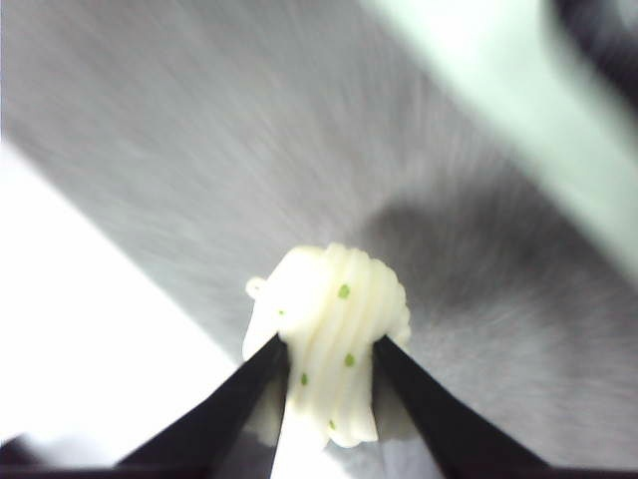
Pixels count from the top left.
Input: what depth is the ridged bun at (334, 340) at
Output: About 11.0 centimetres from the camera.
Input: what depth is pixel (14, 361) at
Output: About 23.7 centimetres from the camera.
Input: what depth is pixel (30, 388) at
Output: About 23.9 centimetres from the camera.
Input: what depth is pixel (349, 208) at
Output: About 18.1 centimetres from the camera.
Input: what depth is pixel (417, 447) at
Output: About 7.8 centimetres from the camera.
Input: what depth is pixel (26, 206) at
Output: About 21.5 centimetres from the camera.
